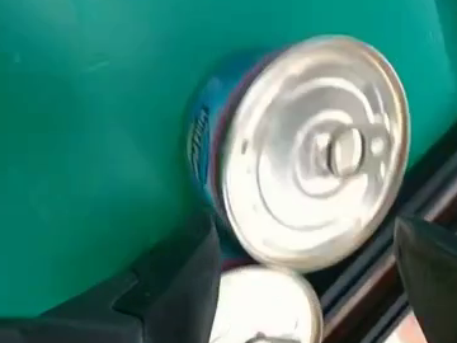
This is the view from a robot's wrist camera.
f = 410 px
Euclidean distance to the white-topped can at (x=265, y=337) from fingertips: 7 centimetres
